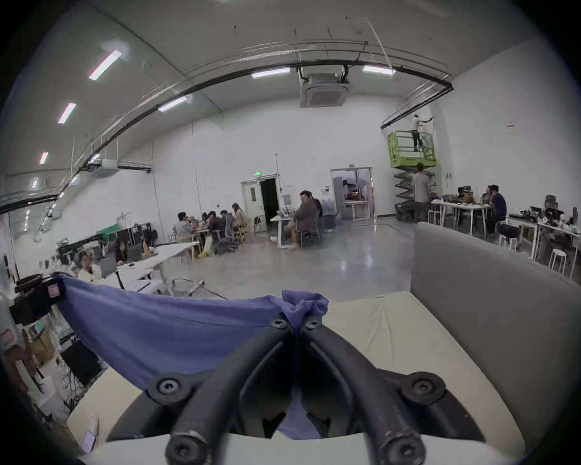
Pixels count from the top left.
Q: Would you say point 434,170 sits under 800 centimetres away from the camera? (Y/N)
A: Y
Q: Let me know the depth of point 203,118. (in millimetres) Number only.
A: 6193
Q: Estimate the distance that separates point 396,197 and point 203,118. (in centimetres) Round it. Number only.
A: 883
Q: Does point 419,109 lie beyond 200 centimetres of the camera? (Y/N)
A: Y
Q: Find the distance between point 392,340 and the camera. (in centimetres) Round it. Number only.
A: 72
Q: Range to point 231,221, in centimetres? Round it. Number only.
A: 470
